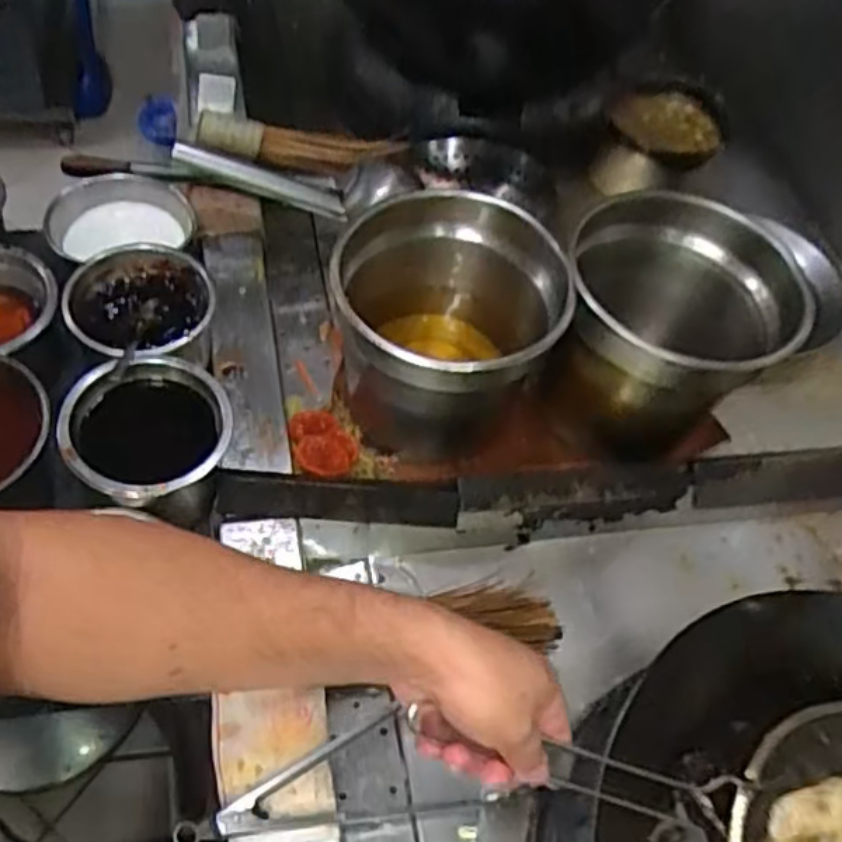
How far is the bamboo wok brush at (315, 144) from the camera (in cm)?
115.8
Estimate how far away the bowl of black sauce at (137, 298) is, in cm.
92.6
